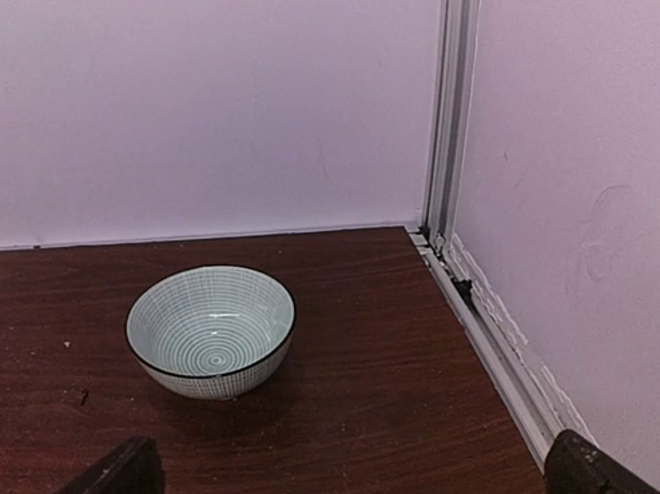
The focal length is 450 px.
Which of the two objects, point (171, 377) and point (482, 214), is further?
point (482, 214)

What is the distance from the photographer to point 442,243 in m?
0.478

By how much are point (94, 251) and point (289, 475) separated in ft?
1.101

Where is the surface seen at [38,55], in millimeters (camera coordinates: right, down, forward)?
(-296, -188, 362)

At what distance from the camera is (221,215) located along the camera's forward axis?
0.474 meters

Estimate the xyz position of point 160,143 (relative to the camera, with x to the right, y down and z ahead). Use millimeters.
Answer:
(-171, -103, 428)

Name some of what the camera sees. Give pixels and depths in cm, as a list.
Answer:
- striped bowl (211, 330): 31.4 cm

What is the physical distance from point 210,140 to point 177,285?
0.596 ft

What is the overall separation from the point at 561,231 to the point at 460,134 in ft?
0.547

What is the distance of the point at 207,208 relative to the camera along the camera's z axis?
18.42 inches

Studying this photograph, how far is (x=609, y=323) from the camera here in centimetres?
26.0

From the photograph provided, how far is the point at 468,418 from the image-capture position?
0.932 feet

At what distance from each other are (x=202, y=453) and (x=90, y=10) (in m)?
0.395

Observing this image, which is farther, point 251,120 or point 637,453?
point 251,120

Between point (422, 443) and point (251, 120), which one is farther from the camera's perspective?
point (251, 120)

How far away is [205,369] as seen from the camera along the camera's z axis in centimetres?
29.9

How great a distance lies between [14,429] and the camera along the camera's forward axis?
9.84 inches

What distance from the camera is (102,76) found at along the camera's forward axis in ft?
1.263
